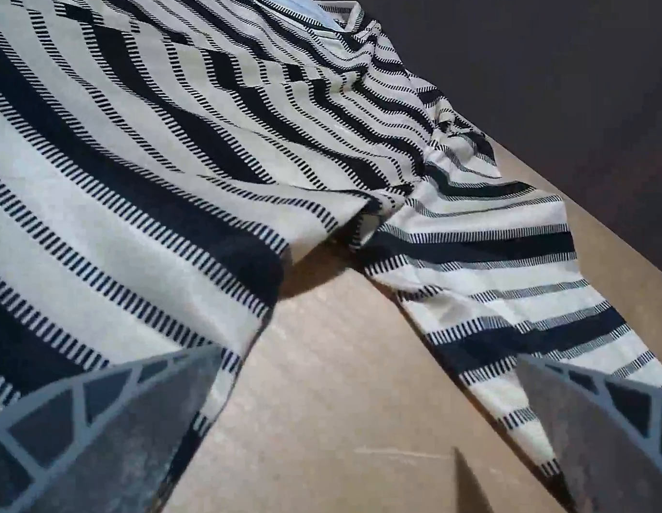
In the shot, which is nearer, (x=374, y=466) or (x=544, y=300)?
(x=374, y=466)

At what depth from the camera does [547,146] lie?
0.911 meters

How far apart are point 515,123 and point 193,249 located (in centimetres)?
93.7

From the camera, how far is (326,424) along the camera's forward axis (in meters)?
0.130

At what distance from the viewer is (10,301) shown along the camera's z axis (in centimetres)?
10.9

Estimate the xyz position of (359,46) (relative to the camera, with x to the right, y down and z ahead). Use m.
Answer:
(0.021, -0.165, 0.355)

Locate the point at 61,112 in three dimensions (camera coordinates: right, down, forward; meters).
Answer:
(-0.096, -0.050, 0.159)

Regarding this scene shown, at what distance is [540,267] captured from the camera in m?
0.253

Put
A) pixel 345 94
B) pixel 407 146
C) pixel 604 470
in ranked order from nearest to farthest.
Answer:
1. pixel 604 470
2. pixel 407 146
3. pixel 345 94

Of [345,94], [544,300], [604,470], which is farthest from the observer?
[345,94]

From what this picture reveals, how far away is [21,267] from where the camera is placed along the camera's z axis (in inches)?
4.58

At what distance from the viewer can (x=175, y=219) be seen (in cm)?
13.7

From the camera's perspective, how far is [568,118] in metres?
0.870

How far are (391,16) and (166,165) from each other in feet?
3.040

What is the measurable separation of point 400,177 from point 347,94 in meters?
0.089

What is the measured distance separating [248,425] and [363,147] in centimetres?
17.0

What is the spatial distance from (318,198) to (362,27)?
27.4 cm

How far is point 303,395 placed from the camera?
0.134 m

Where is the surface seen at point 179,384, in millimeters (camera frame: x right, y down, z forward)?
(-30, 25, 92)

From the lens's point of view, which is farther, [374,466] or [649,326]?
[649,326]

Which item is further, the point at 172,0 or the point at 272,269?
the point at 172,0

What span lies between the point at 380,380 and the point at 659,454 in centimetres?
9.2

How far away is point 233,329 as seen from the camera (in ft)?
0.425
